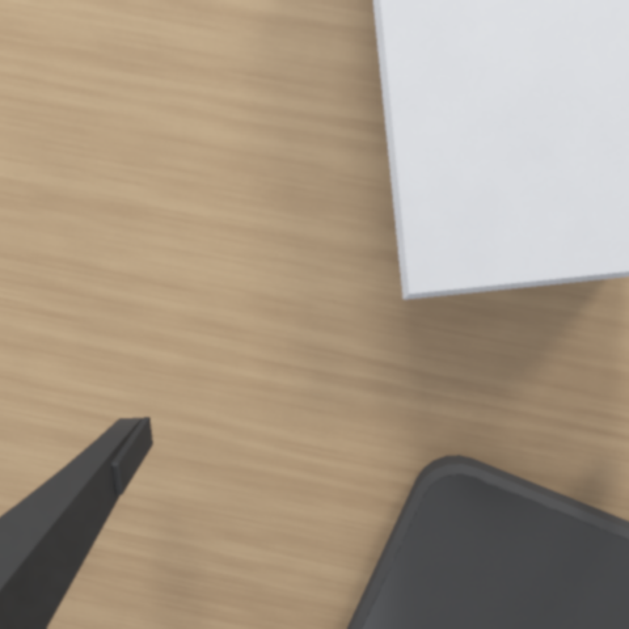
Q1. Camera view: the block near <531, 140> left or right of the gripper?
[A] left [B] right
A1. B

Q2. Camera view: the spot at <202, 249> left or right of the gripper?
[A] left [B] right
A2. A

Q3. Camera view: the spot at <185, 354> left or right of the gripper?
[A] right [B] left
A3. B

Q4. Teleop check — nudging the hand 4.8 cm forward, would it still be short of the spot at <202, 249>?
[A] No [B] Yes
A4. A

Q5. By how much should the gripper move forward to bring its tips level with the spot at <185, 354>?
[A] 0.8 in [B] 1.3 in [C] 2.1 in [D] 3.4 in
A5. A

